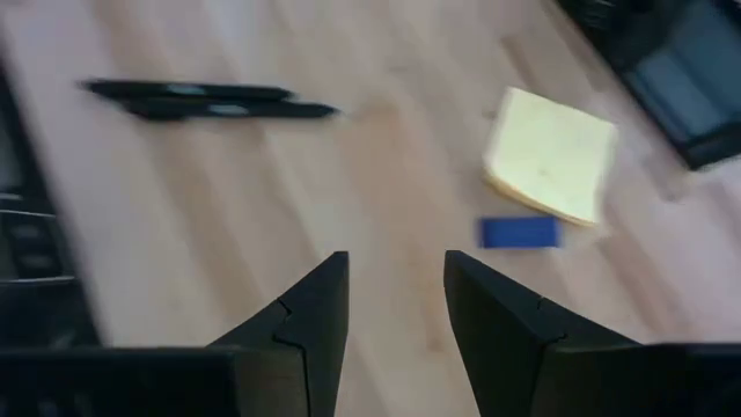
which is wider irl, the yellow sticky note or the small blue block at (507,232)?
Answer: yellow sticky note
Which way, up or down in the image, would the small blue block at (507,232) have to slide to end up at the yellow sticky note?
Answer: up
